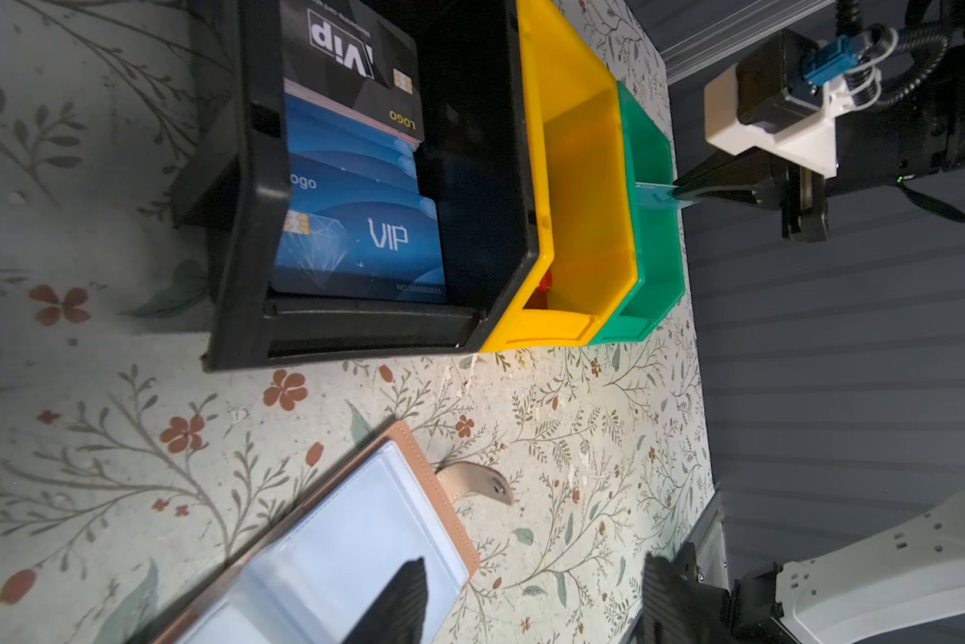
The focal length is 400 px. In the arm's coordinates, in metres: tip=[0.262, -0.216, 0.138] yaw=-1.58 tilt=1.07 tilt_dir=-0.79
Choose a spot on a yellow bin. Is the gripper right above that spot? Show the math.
Yellow bin: at (574, 124)
Spot straight below the gripper: (304, 526)
Gap right in the image ≈ 0.145 m
Gap up in the image ≈ 0.252 m
Image right, in the arm's axes = (cos(yaw), sin(yaw)) = (cos(-1.58), sin(-1.58)) = (-0.009, -1.000)
Image up, in the arm's axes = (-sin(yaw), cos(yaw)) = (1.000, -0.009)
Move = gap right × image right + gap up × image up = 0.145 × (-0.009, -1.000) + 0.252 × (1.000, -0.009) = (0.251, -0.147) m
Goal = tip + move = (0.262, -0.216) + (0.251, -0.147) = (0.513, -0.363) m
Distance to move = √(0.251² + (-0.147)²) = 0.291 m
Lined up (within 0.02 m)? 0.291 ≥ 0.02, so no
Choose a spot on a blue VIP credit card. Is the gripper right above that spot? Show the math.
Blue VIP credit card: at (358, 246)
Spot straight below the gripper: (304, 526)
Gap right in the image ≈ 0.003 m
Gap up in the image ≈ 0.112 m
Image right, in the arm's axes = (cos(yaw), sin(yaw)) = (cos(-1.58), sin(-1.58)) = (-0.009, -1.000)
Image up, in the arm's axes = (-sin(yaw), cos(yaw)) = (1.000, -0.009)
Move = gap right × image right + gap up × image up = 0.003 × (-0.009, -1.000) + 0.112 × (1.000, -0.009) = (0.112, -0.004) m
Goal = tip + move = (0.262, -0.216) + (0.112, -0.004) = (0.374, -0.220) m
Distance to move = √(0.112² + (-0.004)²) = 0.112 m
Lined up (within 0.02 m)? 0.112 ≥ 0.02, so no
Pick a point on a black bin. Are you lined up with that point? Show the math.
Black bin: at (271, 327)
Spot straight below the gripper: (304, 526)
Gap right in the image ≈ -0.034 m
Gap up in the image ≈ 0.065 m
Image right, in the arm's axes = (cos(yaw), sin(yaw)) = (cos(-1.58), sin(-1.58)) = (-0.009, -1.000)
Image up, in the arm's axes = (-sin(yaw), cos(yaw)) = (1.000, -0.009)
Move = gap right × image right + gap up × image up = -0.034 × (-0.009, -1.000) + 0.065 × (1.000, -0.009) = (0.065, 0.033) m
Goal = tip + move = (0.262, -0.216) + (0.065, 0.033) = (0.327, -0.183) m
Distance to move = √(0.065² + 0.033²) = 0.073 m
Lined up (within 0.02 m)? 0.073 ≥ 0.02, so no
